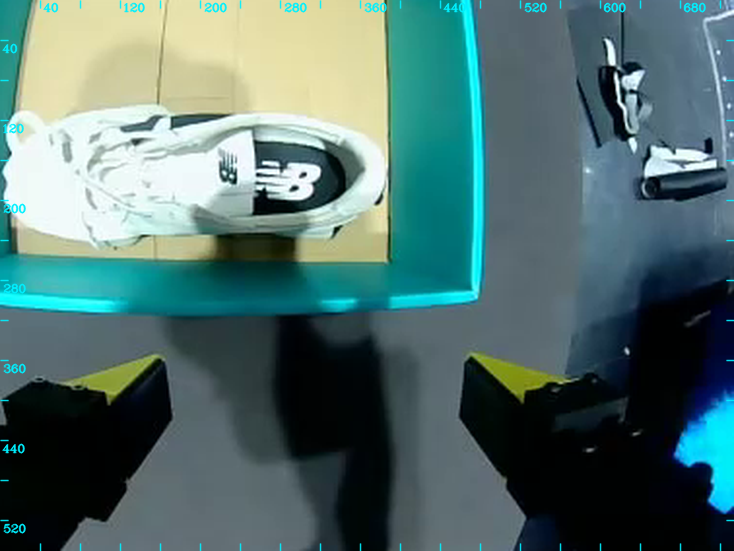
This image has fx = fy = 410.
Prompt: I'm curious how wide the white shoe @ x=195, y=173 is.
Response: Width-wise, the white shoe @ x=195, y=173 comes in at 7.1 cm.

